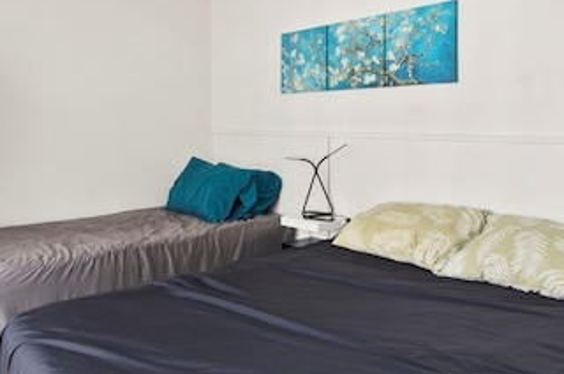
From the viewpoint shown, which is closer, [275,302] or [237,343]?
[237,343]

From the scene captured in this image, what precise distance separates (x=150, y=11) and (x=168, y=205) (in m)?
1.46

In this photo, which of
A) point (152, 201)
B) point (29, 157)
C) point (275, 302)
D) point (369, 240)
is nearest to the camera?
point (275, 302)

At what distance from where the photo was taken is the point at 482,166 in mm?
2748

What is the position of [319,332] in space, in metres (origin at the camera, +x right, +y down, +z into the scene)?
(0.11, 0.44, 1.71)

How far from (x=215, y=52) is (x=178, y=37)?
337 millimetres

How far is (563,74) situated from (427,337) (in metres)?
1.45

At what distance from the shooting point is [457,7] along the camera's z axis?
9.04 ft

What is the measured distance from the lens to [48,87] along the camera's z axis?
135 inches

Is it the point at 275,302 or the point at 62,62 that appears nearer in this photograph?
the point at 275,302

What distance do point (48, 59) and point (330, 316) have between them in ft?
8.63

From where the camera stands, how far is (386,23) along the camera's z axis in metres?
3.05

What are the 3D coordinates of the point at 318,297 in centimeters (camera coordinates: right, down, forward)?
(13, 40, 207)

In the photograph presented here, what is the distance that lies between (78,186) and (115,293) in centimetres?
183

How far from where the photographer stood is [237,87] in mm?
4102

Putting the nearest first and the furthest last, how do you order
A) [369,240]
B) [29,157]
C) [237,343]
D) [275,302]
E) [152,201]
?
[237,343] < [275,302] < [369,240] < [29,157] < [152,201]

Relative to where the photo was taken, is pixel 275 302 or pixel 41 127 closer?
pixel 275 302

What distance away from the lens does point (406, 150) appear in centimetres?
305

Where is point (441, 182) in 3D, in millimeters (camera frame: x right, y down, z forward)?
(826, -32, 2904)

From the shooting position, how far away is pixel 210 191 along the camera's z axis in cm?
359

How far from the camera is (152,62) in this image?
393 centimetres

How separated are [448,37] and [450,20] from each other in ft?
0.29

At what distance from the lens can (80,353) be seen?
151 centimetres
